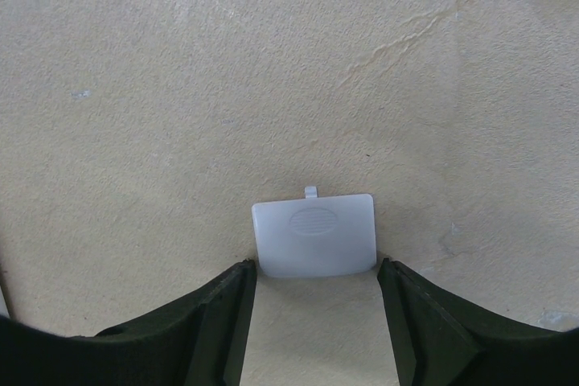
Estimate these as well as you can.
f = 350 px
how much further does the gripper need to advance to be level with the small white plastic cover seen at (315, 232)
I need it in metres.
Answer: Close to 0.008 metres.
